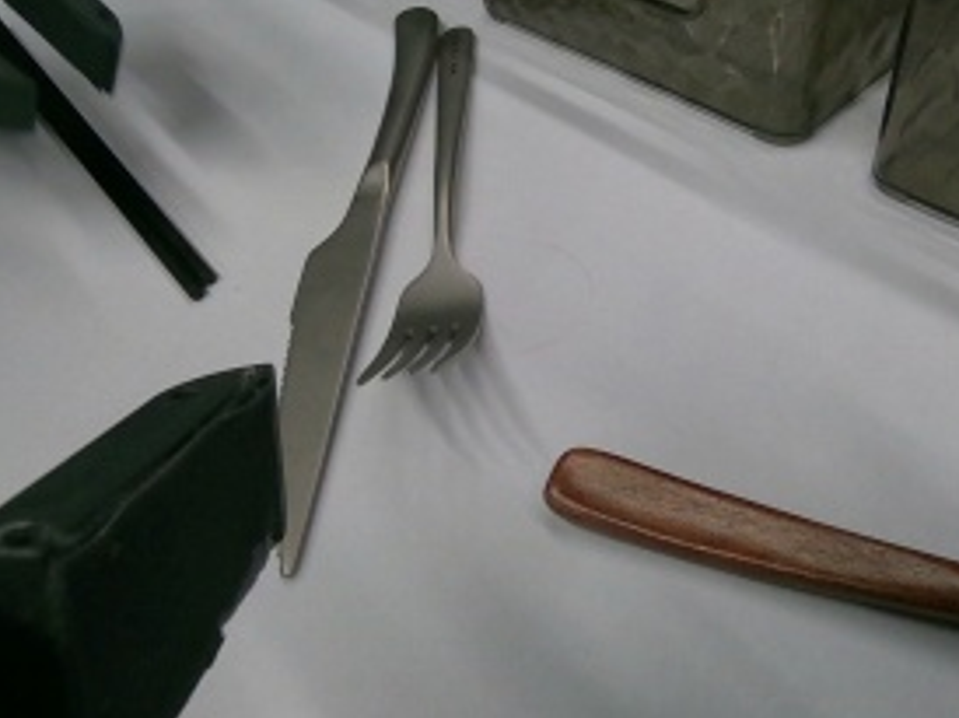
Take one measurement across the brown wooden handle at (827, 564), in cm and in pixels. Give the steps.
Real size: about 1.2 cm
Opposite edges: (820, 589), (839, 529)
Apparent size = sqrt((839 - 820)^2 + (589 - 529)^2) = 63 px
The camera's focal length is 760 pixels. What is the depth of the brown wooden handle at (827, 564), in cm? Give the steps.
Depth = focal length * real size / apparent size = 760 * 1.2 / 63 = 14.5 cm
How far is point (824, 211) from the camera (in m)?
0.21
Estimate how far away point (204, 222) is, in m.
0.24
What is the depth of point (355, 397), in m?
0.18
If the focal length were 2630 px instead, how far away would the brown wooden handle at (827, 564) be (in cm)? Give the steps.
Depth = focal length * real size / apparent size = 2630 * 1.2 / 63 = 50.1 cm
